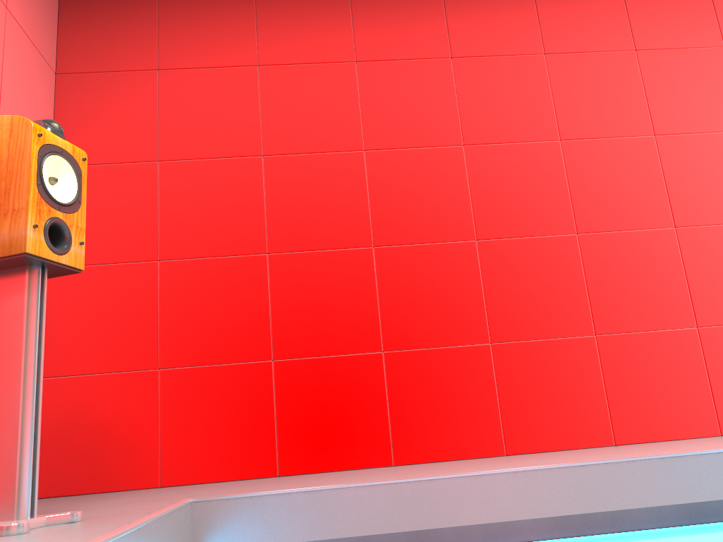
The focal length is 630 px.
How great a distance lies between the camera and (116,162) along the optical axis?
9.86ft

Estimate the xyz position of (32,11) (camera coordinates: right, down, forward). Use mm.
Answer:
(-1515, -1193, 2879)

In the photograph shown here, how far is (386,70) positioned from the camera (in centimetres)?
322

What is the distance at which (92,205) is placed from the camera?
2.95 m

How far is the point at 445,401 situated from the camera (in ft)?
9.21

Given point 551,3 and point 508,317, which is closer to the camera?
point 508,317

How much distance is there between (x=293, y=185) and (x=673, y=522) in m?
2.09

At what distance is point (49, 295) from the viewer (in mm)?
2825

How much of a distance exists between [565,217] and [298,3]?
69.8 inches

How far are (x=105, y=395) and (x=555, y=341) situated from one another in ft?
6.67

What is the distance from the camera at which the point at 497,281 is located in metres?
2.97

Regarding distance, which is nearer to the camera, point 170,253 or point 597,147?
point 170,253

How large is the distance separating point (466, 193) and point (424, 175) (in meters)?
0.22

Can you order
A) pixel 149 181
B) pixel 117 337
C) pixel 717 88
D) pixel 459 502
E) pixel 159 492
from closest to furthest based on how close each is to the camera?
pixel 459 502
pixel 159 492
pixel 117 337
pixel 149 181
pixel 717 88

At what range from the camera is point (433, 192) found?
3.06 metres

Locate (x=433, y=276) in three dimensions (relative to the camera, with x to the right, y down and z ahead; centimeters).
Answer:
(34, 3, 295)

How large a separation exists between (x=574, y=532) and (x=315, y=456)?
3.59 ft

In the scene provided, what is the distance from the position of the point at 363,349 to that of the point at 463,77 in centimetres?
151

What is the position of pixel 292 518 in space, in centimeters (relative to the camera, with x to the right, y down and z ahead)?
(-21, 75, 190)

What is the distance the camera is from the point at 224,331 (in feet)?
9.29

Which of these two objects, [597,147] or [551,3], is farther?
[551,3]

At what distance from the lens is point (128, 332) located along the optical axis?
2804 mm

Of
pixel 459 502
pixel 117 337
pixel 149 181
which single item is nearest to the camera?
pixel 459 502
